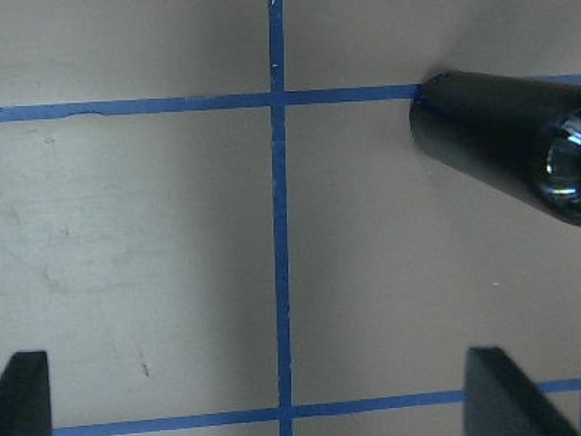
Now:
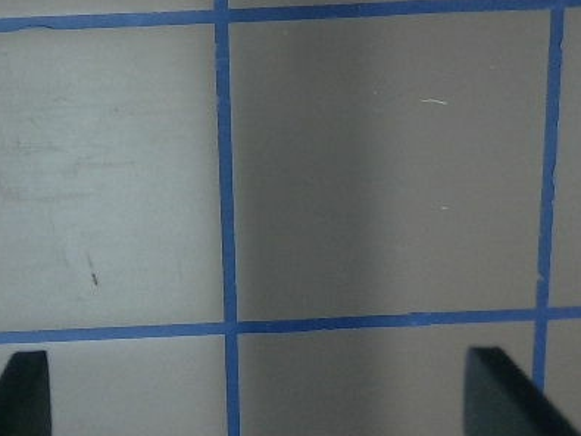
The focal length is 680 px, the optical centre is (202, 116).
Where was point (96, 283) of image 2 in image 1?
[147, 374]
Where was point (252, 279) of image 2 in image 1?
[306, 362]
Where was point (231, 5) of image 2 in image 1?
[288, 87]
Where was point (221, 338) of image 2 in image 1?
[275, 423]
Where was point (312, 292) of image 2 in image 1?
[367, 373]
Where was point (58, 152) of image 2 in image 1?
[108, 241]
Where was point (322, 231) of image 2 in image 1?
[377, 312]
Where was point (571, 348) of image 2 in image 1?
out of view
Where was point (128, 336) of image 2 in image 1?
[180, 426]
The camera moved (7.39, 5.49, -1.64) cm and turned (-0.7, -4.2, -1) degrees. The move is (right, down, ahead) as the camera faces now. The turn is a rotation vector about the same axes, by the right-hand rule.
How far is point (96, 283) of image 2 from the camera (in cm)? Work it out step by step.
Same point in image 1: (147, 374)
Lens distortion: small
With the camera's turn undone = (147, 374) rotated by (0.7, 4.2, 1) degrees = (193, 363)
Parallax in x = 193 − 96 = 97 px
Pixels from centre = 193 − 202 = -9 px
Depth = (focal length × move right − pixels from centre × move ahead) / parallax = (680 × 7.39 − (-9) × (-1.64)) / 97 = (5025.2 − 14.76) / 97 = 5010.44 / 97 = 51.7 cm
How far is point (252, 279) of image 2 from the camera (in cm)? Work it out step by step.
Same point in image 1: (306, 362)
Lens distortion: small
With the camera's turn undone = (306, 362) rotated by (0.7, 4.2, 1) degrees = (353, 358)
Parallax in x = 353 − 252 = 101 px
Pixels from centre = 353 − 202 = 151 px
Depth = (focal length × move right − pixels from centre × move ahead) / parallax = (680 × 7.39 − 151 × (-1.64)) / 101 = (5025.2 − (-247.64)) / 101 = 5272.84 / 101 = 52.2 cm
